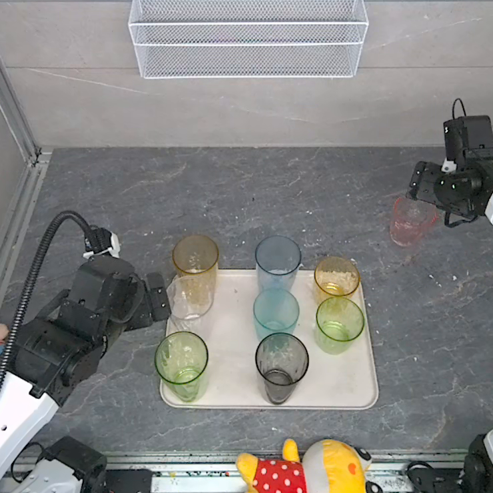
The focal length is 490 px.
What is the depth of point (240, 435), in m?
0.811
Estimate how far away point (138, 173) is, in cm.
119.1
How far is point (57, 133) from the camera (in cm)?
124.0
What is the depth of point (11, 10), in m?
0.984
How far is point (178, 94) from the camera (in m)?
1.148
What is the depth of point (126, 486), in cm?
75.4
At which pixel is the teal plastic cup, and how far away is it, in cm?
(274, 310), 91.7 cm
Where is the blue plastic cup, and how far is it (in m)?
(279, 255), 0.903 m
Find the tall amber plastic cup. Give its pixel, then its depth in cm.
(191, 251), 87.4 cm
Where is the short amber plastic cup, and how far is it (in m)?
(335, 278), 0.971 m
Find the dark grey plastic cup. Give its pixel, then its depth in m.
(282, 360), 0.719 m
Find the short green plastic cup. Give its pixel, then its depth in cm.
(338, 320), 91.9 cm
